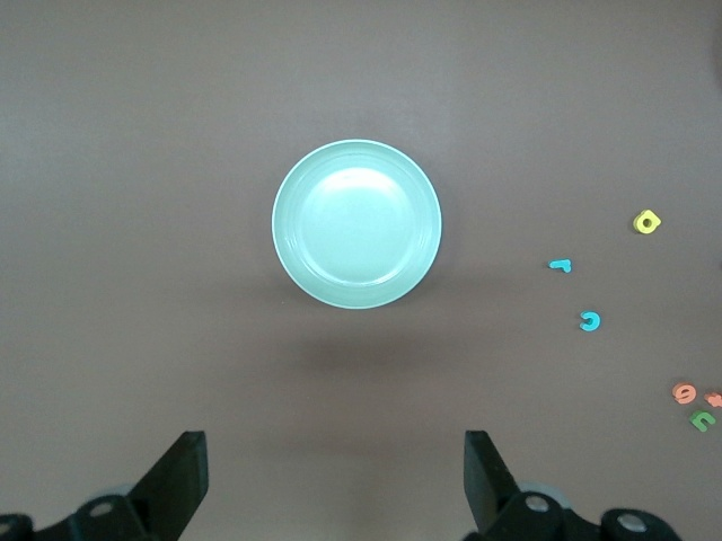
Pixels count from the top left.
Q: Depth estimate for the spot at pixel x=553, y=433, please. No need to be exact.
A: 58 centimetres
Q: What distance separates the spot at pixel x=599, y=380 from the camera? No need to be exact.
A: 56 centimetres
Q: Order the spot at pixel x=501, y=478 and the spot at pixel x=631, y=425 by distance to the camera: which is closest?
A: The spot at pixel x=501, y=478
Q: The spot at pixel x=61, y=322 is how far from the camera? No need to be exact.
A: 57 centimetres
